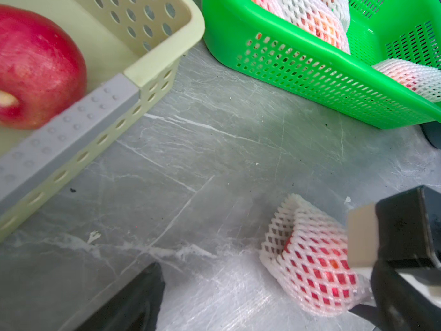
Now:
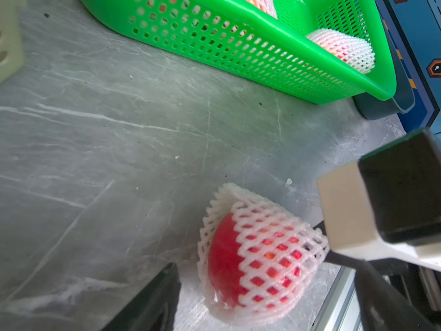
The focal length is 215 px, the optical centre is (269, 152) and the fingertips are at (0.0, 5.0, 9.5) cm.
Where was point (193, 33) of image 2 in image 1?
[281, 67]
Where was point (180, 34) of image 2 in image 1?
[270, 67]
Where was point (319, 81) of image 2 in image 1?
[386, 108]
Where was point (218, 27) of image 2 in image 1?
[302, 63]
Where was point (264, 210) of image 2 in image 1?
[319, 221]
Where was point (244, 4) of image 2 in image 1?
[327, 46]
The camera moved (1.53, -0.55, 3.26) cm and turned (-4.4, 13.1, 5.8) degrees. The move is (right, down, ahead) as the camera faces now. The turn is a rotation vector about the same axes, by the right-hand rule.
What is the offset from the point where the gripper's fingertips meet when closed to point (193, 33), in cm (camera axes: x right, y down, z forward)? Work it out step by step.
Match in image 1: (281, 67)
Lens distortion: small
Corrected for the turn = (281, 67) rotated by (4.4, -13.1, -5.8) degrees = (221, 47)
Shift in x = 221 - 193 = 28 px
Pixels from centre = 221 - 269 = -48 px
Depth = (focal length * move right - pixels from centre * move ahead) / shift = (215 * 1.53 - (-48) * 3.26) / 28 = (328.95 - (-156.48)) / 28 = 485.43 / 28 = 17.3 cm
Right of the camera ~ -6.1 cm
Down from the camera ~ -9.0 cm
Offset = (right, down, depth) - fingertips = (-6.1, -9.0, 17.3) - (0.0, 5.0, 9.5) = (-6.1, -14.0, 7.8) cm
Is that point where the fingertips would close? no
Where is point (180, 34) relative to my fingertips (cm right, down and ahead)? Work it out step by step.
Match in image 1: (270, 67)
Lens distortion: small, but non-square pixels can throw off triangulation
Depth by eye ~ 16.7 cm
Right of the camera ~ -6.9 cm
Down from the camera ~ -8.6 cm
Offset = (right, down, depth) - fingertips = (-6.9, -8.6, 16.7) - (0.0, 5.0, 9.5) = (-6.9, -13.6, 7.2) cm
Is that point where the fingertips would close? no
